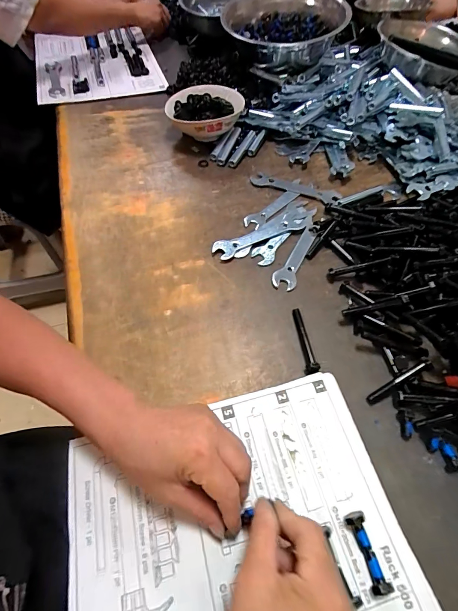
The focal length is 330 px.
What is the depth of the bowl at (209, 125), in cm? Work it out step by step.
Opposite edges: (164, 109), (244, 109)
Actual size across the line of sight ~ 14.9 cm
Size in pixels = 244 - 164 = 80 px
Distance from the camera = focal length * actual size / size in pixels = 330 * 14.9 / 80 = 61.5 cm
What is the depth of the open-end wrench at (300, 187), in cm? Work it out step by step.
Opposite edges: (250, 177), (338, 199)
Actual size across the line of sight ~ 15.5 cm
Size in pixels = sqrt((338 - 250)**2 + (199 - 177)**2) = 91 px
Distance from the camera = focal length * actual size / size in pixels = 330 * 15.5 / 91 = 56.2 cm
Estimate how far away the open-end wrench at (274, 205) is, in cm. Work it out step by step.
Opposite edges: (250, 182), (300, 182)
Actual size across the line of sight ~ 8.0 cm
Size in pixels = 300 - 250 = 50 px
Distance from the camera = focal length * actual size / size in pixels = 330 * 8.0 / 50 = 52.8 cm
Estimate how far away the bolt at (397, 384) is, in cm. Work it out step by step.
Opposite edges: (367, 402), (430, 361)
Actual size across the line of sight ~ 8.3 cm
Size in pixels = sqrt((430 - 367)**2 + (402 - 361)**2) = 75 px
Distance from the camera = focal length * actual size / size in pixels = 330 * 8.3 / 75 = 36.5 cm
